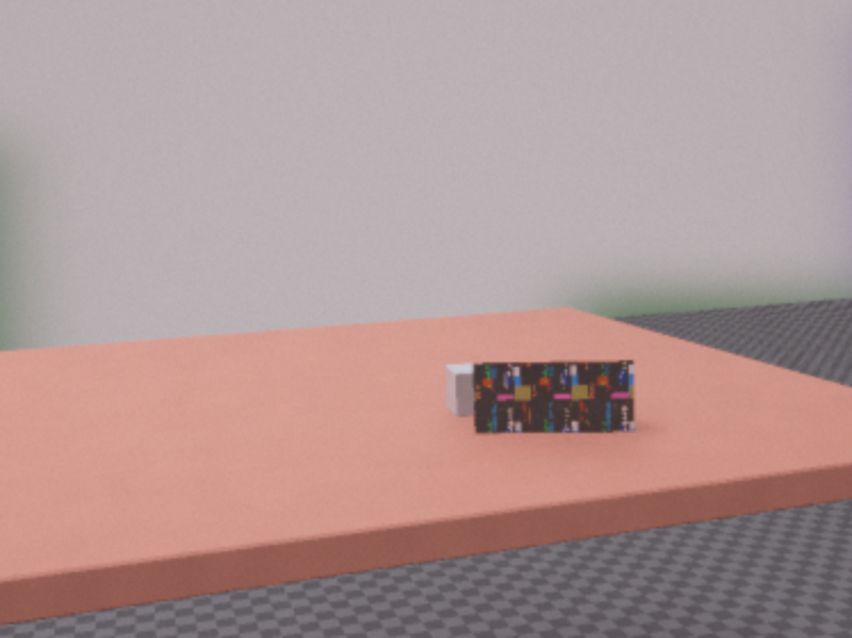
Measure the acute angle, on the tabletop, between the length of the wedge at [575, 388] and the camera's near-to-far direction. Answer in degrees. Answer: 85 deg
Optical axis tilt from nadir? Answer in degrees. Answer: 81 deg
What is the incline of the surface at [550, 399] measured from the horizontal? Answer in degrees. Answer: 90 deg
